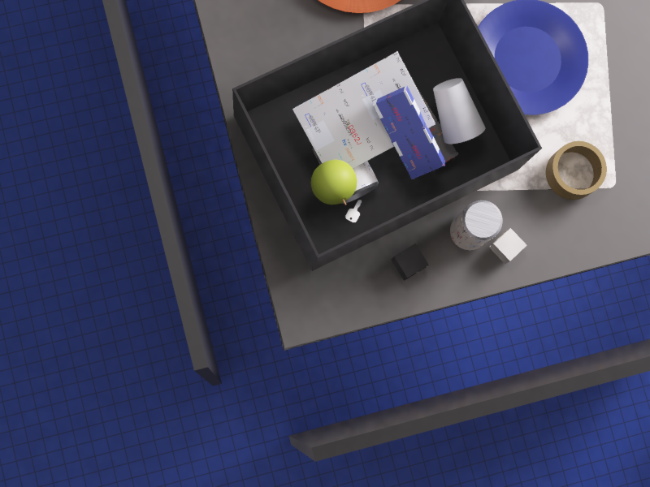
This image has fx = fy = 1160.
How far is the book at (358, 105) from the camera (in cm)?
186.2
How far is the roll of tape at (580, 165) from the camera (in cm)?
192.1
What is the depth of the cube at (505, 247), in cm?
198.9
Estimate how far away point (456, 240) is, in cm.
196.4
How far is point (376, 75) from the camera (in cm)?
187.1
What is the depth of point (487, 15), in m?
2.032
